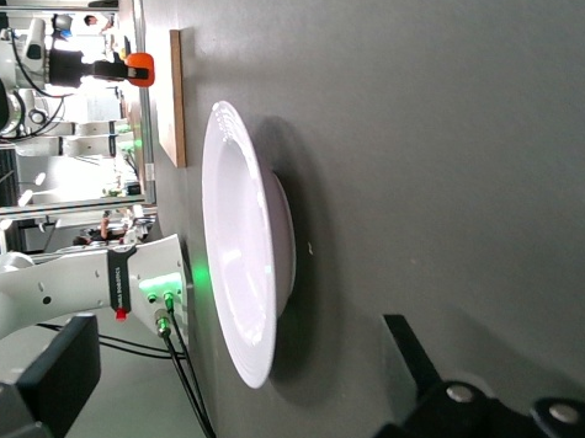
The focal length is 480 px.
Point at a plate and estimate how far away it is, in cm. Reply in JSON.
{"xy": [248, 249], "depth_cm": 41.5}
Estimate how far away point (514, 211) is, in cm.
14.9
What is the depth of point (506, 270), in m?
0.153
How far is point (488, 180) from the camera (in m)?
0.158
